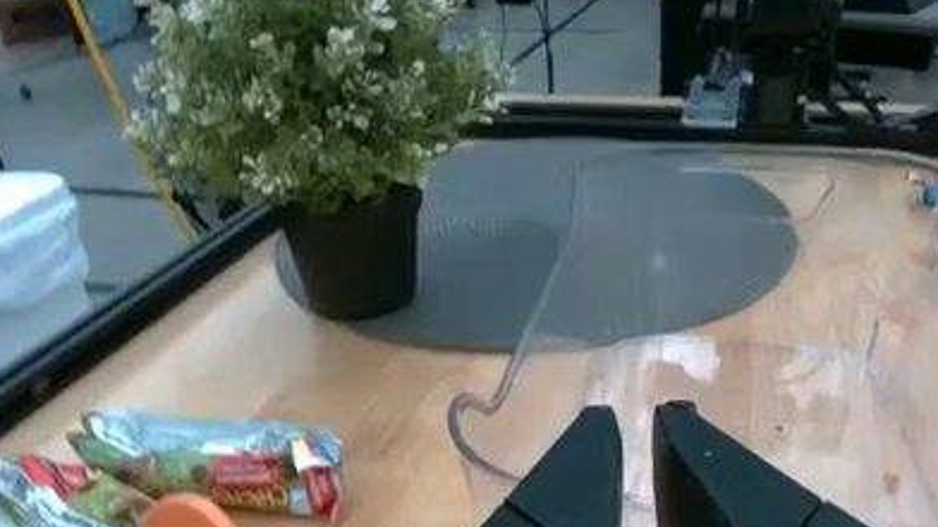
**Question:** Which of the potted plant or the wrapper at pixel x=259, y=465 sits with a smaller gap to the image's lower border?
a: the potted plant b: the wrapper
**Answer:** b

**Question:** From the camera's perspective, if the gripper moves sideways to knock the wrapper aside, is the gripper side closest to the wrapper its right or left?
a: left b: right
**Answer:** a

